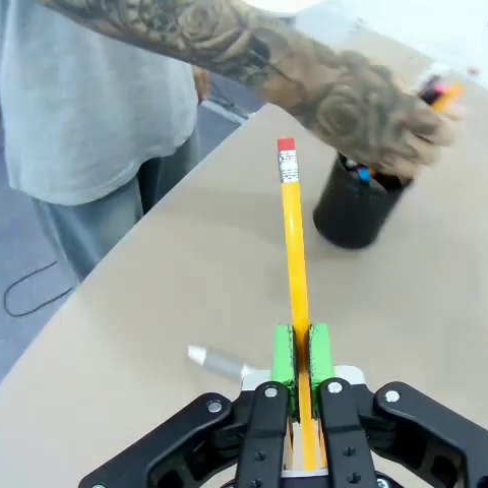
What's the black pen holder at column 354, row 208's width? In centimetres, please.
7.2 centimetres.

How far is the silver-grey pen at column 217, row 362 from where the picture was taken? In centimetres, please.
29.9 centimetres.

